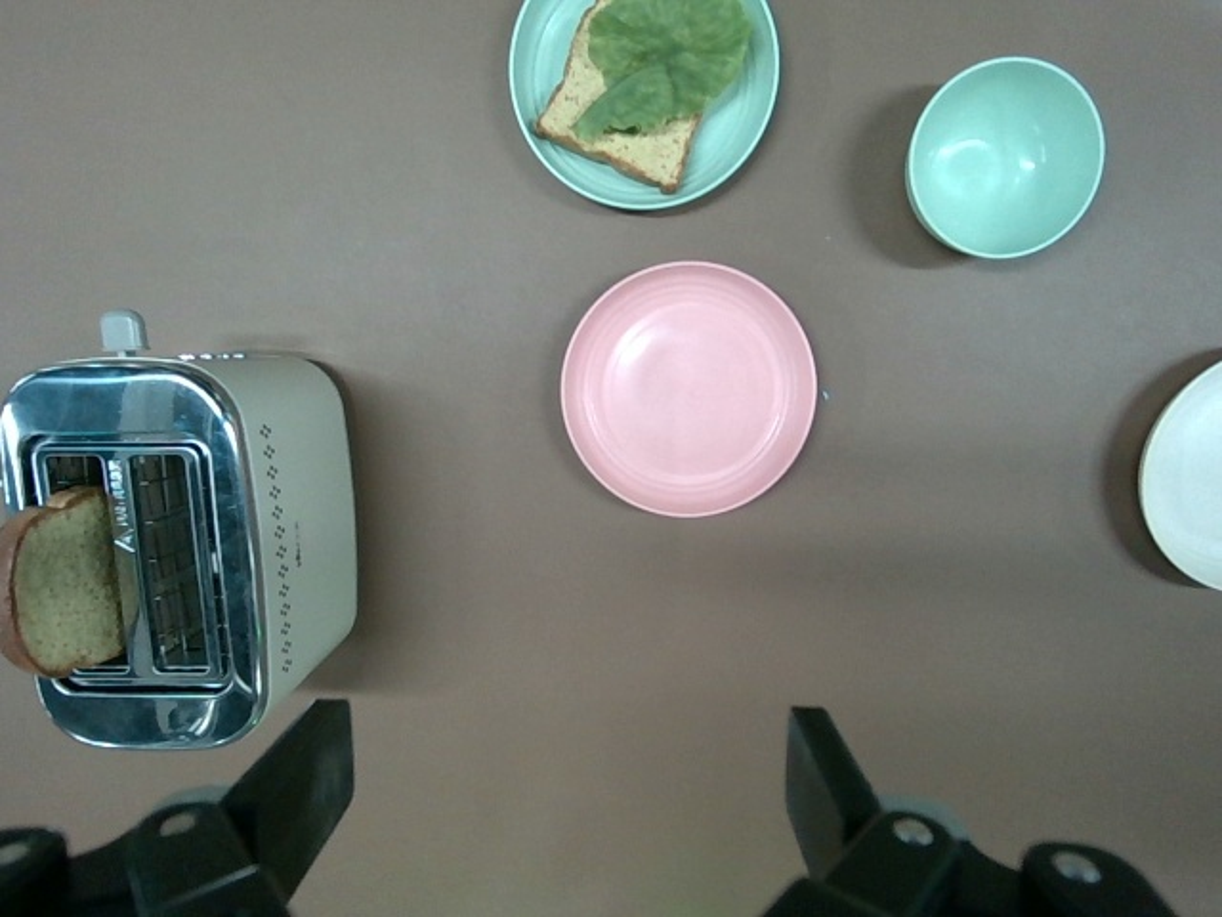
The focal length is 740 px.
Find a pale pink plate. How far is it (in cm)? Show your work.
Position in the image: (692, 390)
Opposite edges: (560, 389), (818, 389)
Apparent span = 818 − 560 = 258 px
Physical span ≈ 20.5 cm
Distance = focal length × physical span ÷ apparent span = 740 × 20.5 ÷ 258 = 58.8 cm
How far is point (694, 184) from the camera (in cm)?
56.3
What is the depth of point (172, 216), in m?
0.590
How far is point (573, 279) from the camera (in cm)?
58.9
